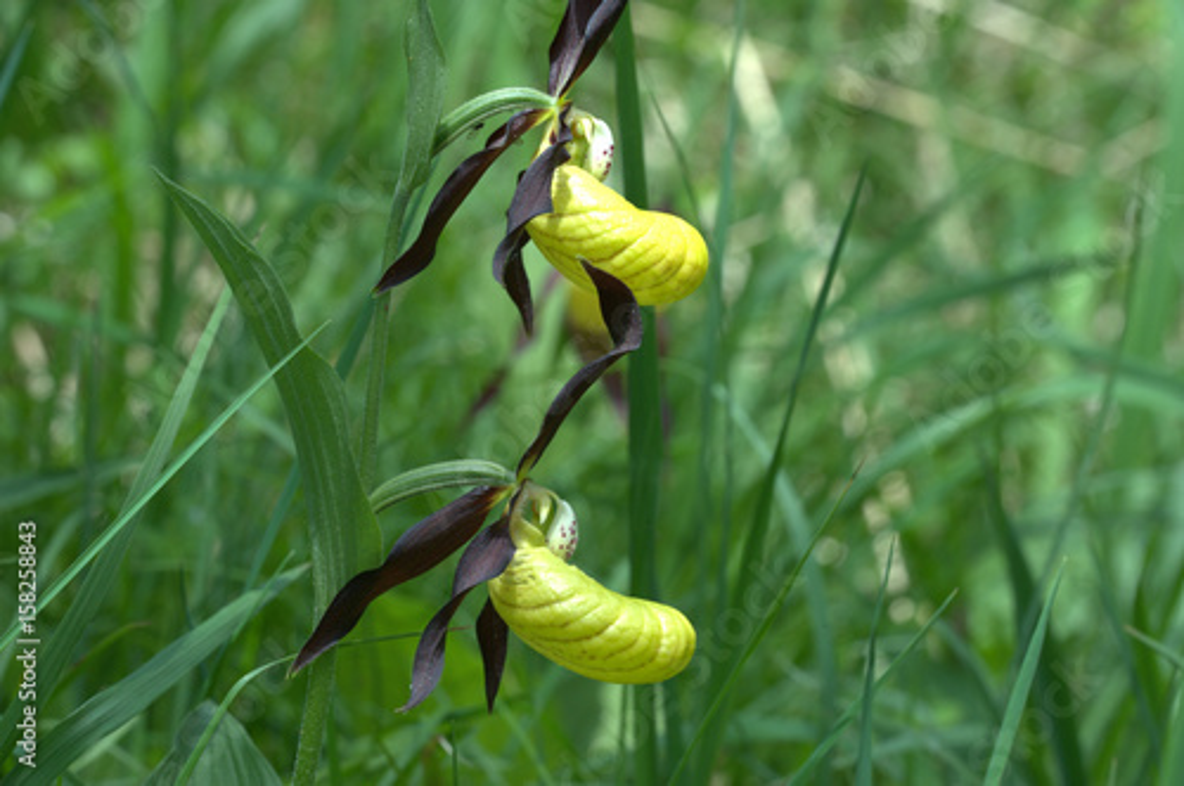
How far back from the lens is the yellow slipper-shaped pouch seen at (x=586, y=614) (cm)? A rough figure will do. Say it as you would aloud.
Thirty centimetres
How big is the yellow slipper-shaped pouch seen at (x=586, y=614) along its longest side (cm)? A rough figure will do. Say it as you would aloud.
Three centimetres
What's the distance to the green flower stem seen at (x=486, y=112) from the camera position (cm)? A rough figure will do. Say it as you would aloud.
Twenty-nine centimetres
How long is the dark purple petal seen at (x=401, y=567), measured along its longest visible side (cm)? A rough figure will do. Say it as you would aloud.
Five centimetres
